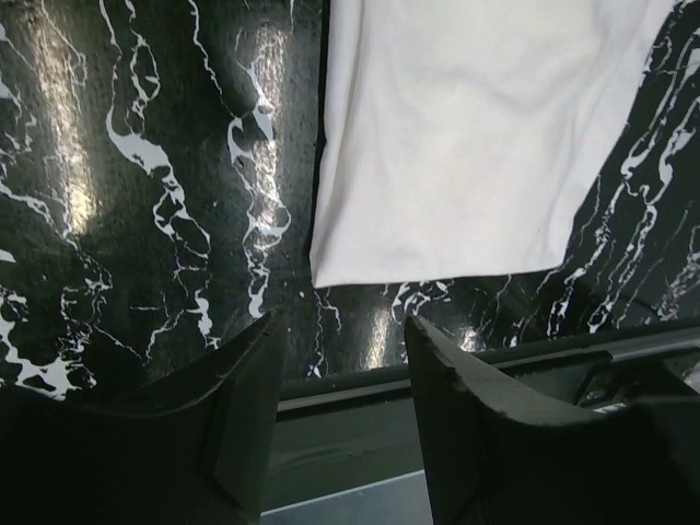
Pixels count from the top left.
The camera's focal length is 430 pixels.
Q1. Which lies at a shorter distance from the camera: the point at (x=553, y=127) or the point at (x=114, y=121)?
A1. The point at (x=114, y=121)

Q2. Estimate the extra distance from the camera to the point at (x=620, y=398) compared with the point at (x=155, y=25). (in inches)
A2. 13.5in

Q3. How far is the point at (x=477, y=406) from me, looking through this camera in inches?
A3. 2.8in

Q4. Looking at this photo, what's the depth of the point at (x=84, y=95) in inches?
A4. 7.4in

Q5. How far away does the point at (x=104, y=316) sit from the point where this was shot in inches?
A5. 9.7in

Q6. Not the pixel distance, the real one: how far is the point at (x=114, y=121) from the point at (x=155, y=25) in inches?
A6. 1.9in

